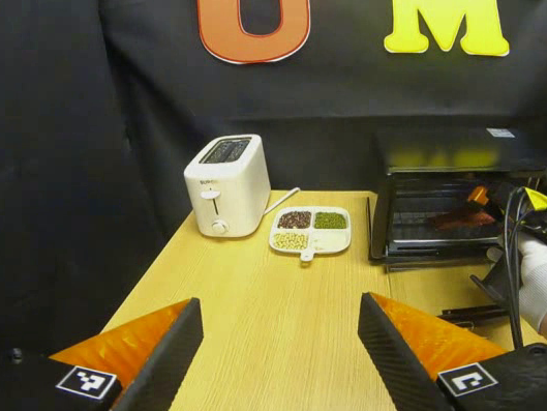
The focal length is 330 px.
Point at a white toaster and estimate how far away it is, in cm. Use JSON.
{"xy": [229, 189], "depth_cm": 56.7}
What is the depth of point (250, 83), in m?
0.76
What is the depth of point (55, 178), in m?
0.63
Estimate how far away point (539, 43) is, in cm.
62.0
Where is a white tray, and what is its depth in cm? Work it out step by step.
Location: (325, 241)
Opposite edges: (269, 233), (351, 233)
Span in the image = 351 − 269 = 82 px
Actual span ≈ 15.2 cm
Depth = focal length × actual span / span in the image = 330 × 15.2 / 82 = 61.2 cm
